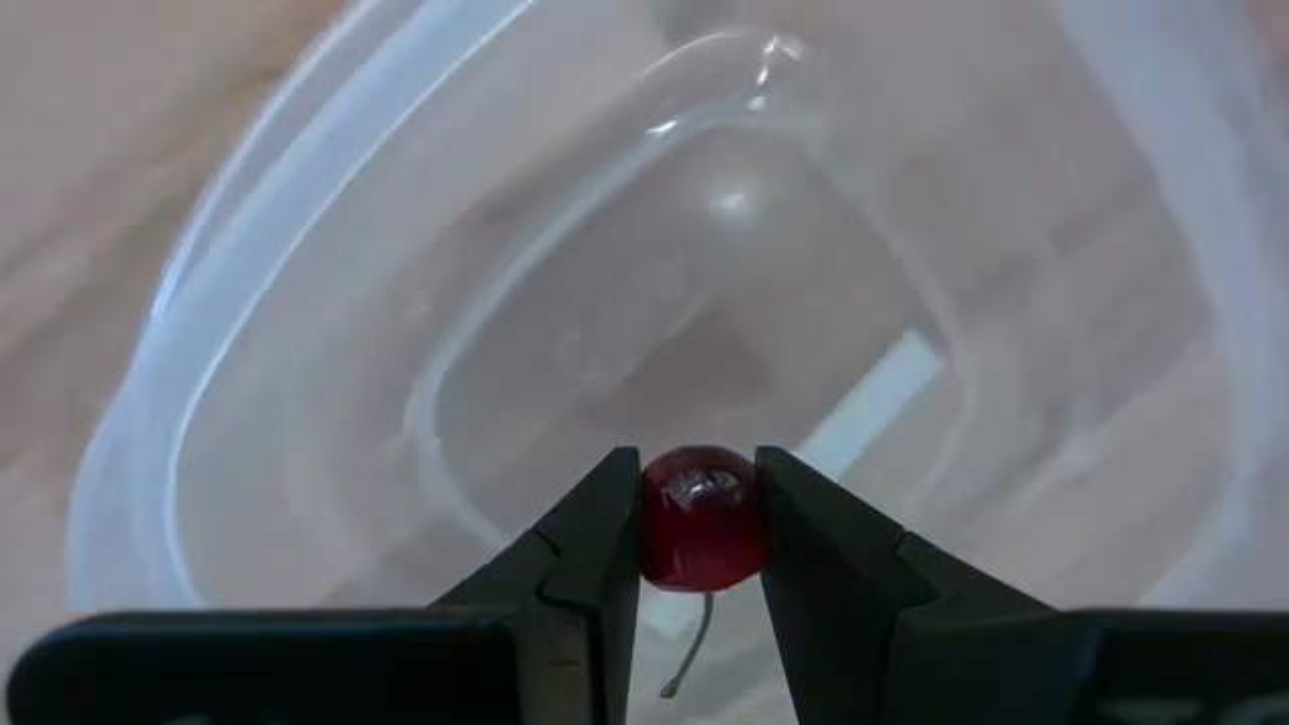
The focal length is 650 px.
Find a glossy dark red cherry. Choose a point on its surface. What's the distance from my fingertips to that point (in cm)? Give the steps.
Where the fingertips would meet: at (710, 483), depth ≈ 11.0 cm
Glossy dark red cherry: at (701, 522), depth ≈ 9.2 cm
Forward = object depth − fingertip depth = 9.2 − 11.0 = -1.8 cm
Right of the fingertips ≈ -0.3 cm
Down from the fingertips ≈ 0.3 cm
Distance = √(forward² + right² + down²) = √((-1.8)² + (-0.3)² + 0.3²) = 1.8 cm
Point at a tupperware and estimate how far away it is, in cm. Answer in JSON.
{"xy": [244, 363], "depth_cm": 12.0}
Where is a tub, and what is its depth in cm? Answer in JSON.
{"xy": [603, 303], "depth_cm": 12.9}
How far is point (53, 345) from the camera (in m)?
0.11
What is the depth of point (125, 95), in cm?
10.6
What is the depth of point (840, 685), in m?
0.07
